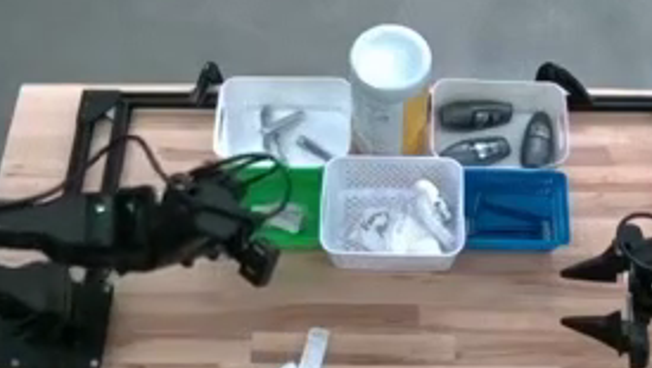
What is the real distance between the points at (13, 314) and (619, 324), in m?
0.71
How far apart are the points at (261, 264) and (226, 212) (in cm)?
9.9
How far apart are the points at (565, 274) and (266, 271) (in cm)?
38.0
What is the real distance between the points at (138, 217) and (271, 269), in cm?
16.9
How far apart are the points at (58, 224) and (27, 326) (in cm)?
22.9
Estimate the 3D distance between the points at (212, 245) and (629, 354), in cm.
49.5
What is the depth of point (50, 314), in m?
0.90
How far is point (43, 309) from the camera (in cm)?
89.3
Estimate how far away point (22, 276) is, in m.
0.90
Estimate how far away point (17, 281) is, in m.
0.89
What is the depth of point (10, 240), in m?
0.74
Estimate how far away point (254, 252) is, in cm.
87.9
